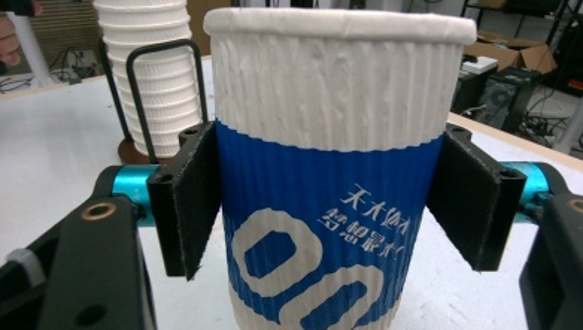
pixel (142, 72) z distance from camera ... 11.3 in
pixel (558, 20) rearward offset from pixel (121, 136) ... 74.5 in
the cup at (330, 178) observed depth ... 2.8 in
pixel (36, 85) depth from viewpoint ... 75.8 in
camera-to-pixel (227, 61) distance ... 2.8 in
distance pixel (121, 136) to the cup at (330, 178) ... 15.7 in
pixel (376, 308)–pixel (495, 130) distance ... 16.9 in
depth of pixel (495, 130) ... 16.9 in
